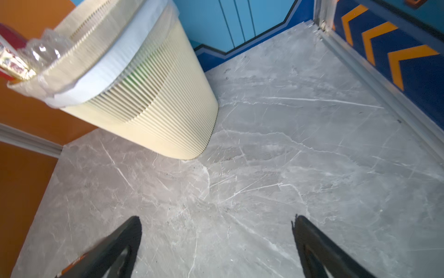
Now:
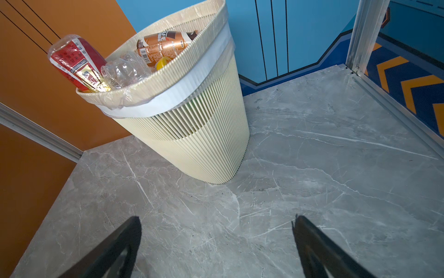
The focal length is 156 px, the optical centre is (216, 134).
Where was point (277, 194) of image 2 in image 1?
[242, 161]
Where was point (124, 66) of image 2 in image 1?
[42, 48]
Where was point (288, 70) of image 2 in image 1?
[255, 34]
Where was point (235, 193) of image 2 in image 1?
[205, 165]
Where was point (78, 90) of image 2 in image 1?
[9, 83]
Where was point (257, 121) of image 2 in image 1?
[225, 92]
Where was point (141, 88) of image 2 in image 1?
[56, 73]
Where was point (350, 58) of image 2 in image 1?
[317, 12]
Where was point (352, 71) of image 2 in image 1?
[318, 27]
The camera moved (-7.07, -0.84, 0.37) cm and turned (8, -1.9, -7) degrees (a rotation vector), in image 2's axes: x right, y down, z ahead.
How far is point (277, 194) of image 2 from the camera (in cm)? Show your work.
Match in image 1: (242, 161)
Lens distortion: small
Without the rotation = (242, 161) rotated by (-8, 1.9, 7) degrees = (243, 188)
Disparity in x = 243 - 277 = -34 px
Pixels from centre = 243 - 216 = 27 px
Depth = (focal length · move right - pixels from centre · move ahead) / disparity = (156 · (-7.07) - 27 · 0.37) / (-34) = (-1102.92 - 9.99) / (-34) = -1112.91 / (-34) = 32.7 cm
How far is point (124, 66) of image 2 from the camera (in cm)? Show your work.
Match in image 1: (42, 48)
Lens distortion: small, but non-square pixels can throw off triangulation
Depth by eye ≈ 19.7 cm
